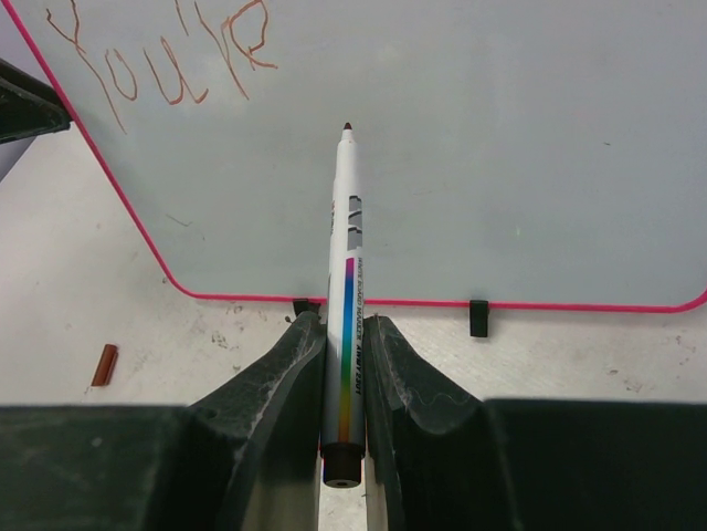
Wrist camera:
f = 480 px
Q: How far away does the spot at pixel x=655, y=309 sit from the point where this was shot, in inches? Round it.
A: About 13in.
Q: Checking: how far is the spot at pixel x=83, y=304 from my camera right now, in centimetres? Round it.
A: I'd estimate 52cm.
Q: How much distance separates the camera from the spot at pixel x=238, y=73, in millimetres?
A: Its depth is about 284mm.
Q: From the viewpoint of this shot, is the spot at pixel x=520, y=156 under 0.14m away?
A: No.
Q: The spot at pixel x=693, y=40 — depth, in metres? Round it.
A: The spot at pixel x=693, y=40 sits about 0.23m away.
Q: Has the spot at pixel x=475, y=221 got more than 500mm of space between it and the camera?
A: No.
